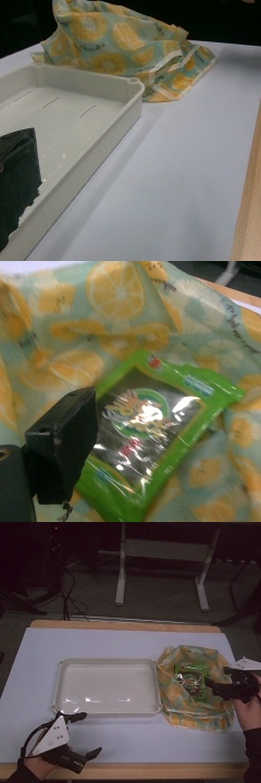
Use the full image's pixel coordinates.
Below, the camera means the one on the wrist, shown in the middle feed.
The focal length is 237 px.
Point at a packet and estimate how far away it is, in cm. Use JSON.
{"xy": [156, 424], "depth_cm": 20.0}
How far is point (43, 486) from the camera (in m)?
0.068
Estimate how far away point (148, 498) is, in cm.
16.7
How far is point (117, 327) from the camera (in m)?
0.209
